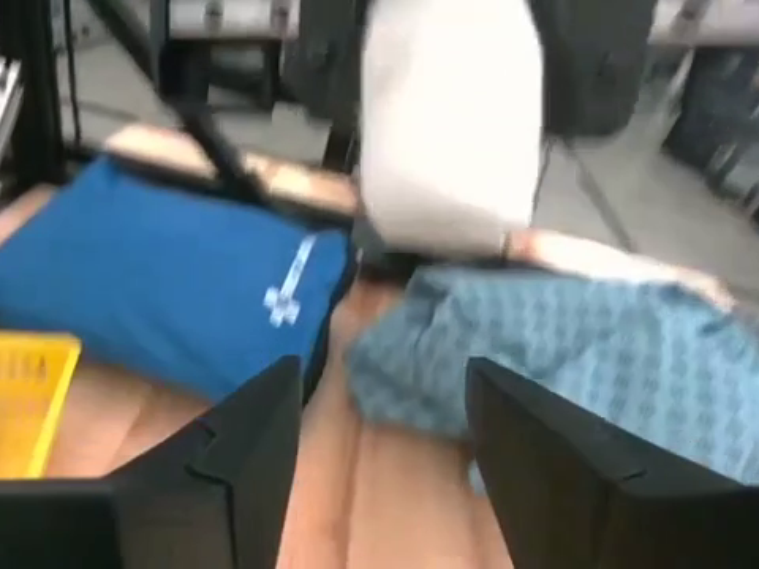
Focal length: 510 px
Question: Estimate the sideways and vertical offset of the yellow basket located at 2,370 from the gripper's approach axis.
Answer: To center the yellow basket located at 2,370 on the tool axis, the gripper moves 19.0 cm left and 7.9 cm down.

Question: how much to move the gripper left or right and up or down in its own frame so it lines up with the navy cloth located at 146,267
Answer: In the gripper's own frame, pointing the fingers straight at the navy cloth located at 146,267 calls for a shift of 13.5 cm left and 4.5 cm down.

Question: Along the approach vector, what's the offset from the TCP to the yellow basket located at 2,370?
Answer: Estimated 13.9 cm.

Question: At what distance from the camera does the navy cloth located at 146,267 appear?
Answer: Depth: 32.0 cm.

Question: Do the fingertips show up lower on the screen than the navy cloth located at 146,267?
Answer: Yes.

